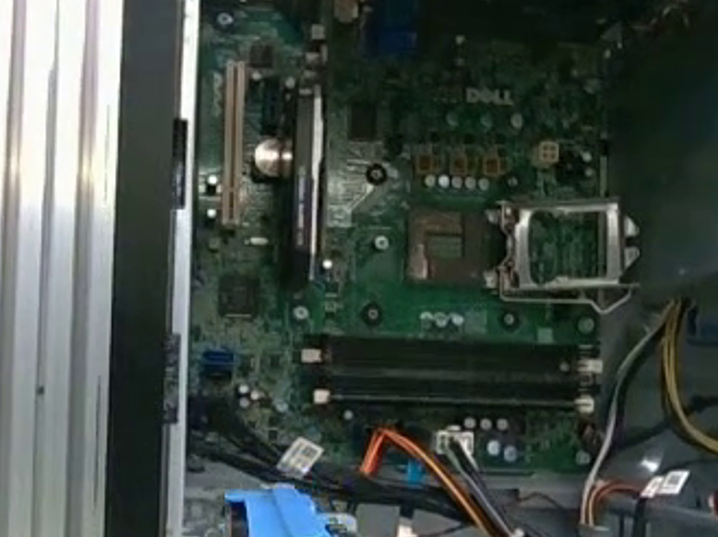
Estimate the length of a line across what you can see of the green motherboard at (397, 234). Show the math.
Actual size ~ 19.7 cm
Opposite edges: (389, 421), (406, 55)
Size in the image = sqrt((406 - 389)**2 + (421 - 55)**2) = 366 px
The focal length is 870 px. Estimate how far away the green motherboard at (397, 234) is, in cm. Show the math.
Distance = focal length * actual size / size in the image = 870 * 19.7 / 366 = 46.8 cm
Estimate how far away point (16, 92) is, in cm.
47.3
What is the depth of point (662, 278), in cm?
42.1
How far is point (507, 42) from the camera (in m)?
0.468
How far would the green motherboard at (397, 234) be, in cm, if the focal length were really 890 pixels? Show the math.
Distance = focal length * actual size / size in the image = 890 * 19.7 / 366 = 47.9 cm
